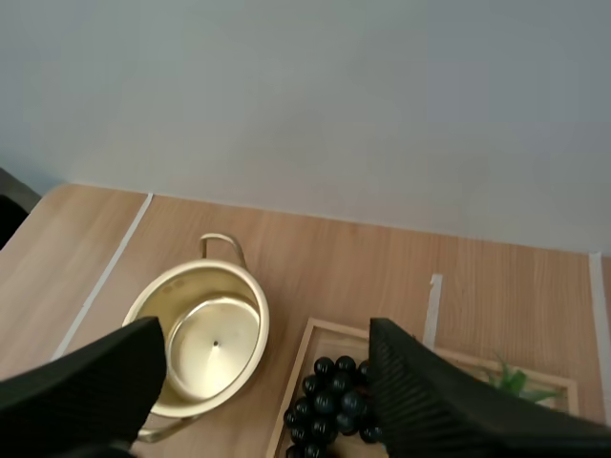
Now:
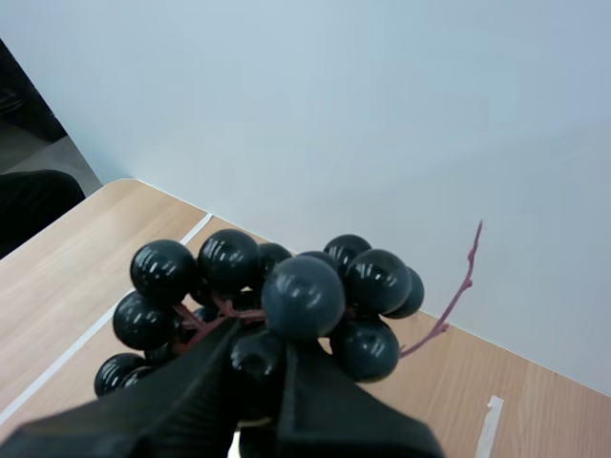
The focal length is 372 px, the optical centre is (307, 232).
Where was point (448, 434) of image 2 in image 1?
[400, 316]
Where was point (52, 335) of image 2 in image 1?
[37, 343]
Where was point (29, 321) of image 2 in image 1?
[12, 338]
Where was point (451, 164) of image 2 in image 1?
[324, 79]
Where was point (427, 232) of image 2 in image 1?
[333, 148]
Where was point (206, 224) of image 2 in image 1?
[150, 204]
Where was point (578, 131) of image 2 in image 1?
[406, 16]
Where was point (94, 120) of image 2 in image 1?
[5, 135]
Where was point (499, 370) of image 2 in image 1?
[435, 252]
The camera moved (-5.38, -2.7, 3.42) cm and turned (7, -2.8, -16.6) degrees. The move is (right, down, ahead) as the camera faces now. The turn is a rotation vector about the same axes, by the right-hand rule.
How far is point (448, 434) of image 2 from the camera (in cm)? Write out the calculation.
In image 1: (400, 316)
Lens distortion: small
Without the rotation = (400, 316) rotated by (-7, 2.8, 16.6) degrees = (387, 394)
Shift in x = 387 - 448 = -61 px
Pixels from centre = 387 - 307 = 80 px
Depth = (focal length * move right - pixels from centre * move ahead) / shift = (372 * (-5.38) - 80 * 3.42) / (-61) = (-2001.36 - 273.6) / (-61) = -2274.96 / (-61) = 37.3 cm
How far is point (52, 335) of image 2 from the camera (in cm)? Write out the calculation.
In image 1: (37, 343)
Lens distortion: small
Without the rotation = (37, 343) rotated by (-7, 2.8, 16.6) degrees = (29, 308)
Shift in y = 308 - 335 = -27 px
Pixels from centre = 308 - 232 = 76 px
Depth = (focal length * move down - pixels from centre * move ahead) / shift = (372 * (-2.7) - 76 * 3.42) / (-27) = (-1004.4 - 259.92) / (-27) = -1264.32 / (-27) = 46.8 cm
